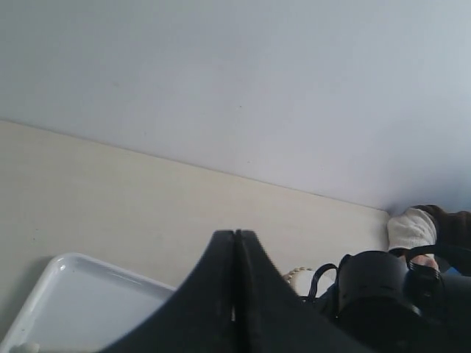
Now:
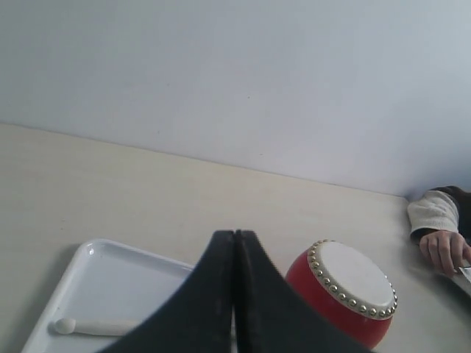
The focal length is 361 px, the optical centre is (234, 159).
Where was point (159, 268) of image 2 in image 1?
[132, 287]
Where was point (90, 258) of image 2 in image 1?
[60, 274]
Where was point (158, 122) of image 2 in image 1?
[145, 124]
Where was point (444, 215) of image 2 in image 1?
[422, 237]
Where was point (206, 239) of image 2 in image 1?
[183, 254]
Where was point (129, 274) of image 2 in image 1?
[100, 293]
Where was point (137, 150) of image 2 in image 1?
[122, 150]
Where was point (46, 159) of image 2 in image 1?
[24, 157]
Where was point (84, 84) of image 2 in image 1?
[70, 81]
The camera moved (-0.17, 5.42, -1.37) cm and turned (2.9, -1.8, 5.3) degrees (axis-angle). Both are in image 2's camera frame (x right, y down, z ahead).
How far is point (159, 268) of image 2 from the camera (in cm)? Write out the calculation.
Match in image 1: (132, 287)
Lens distortion: small
With the camera's turn undone = (132, 287) rotated by (-2.9, 1.8, -5.3) degrees = (155, 315)
Parallax in y = 315 - 268 = 47 px
Pixels from centre = 315 - 159 = 156 px
Depth = (focal length * move down - pixels from centre * move ahead) / parallax = (361 * 5.42 - 156 * (-1.37)) / 47 = (1956.62 - (-213.72)) / 47 = 2170.34 / 47 = 46.2 cm
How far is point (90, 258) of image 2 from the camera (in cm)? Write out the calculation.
Match in image 1: (60, 274)
Lens distortion: small
With the camera's turn undone = (60, 274) rotated by (-2.9, 1.8, -5.3) degrees = (83, 308)
Parallax in y = 308 - 258 = 50 px
Pixels from centre = 308 - 159 = 149 px
Depth = (focal length * move down - pixels from centre * move ahead) / parallax = (361 * 5.42 - 149 * (-1.37)) / 50 = (1956.62 - (-204.13)) / 50 = 2160.75 / 50 = 43.2 cm
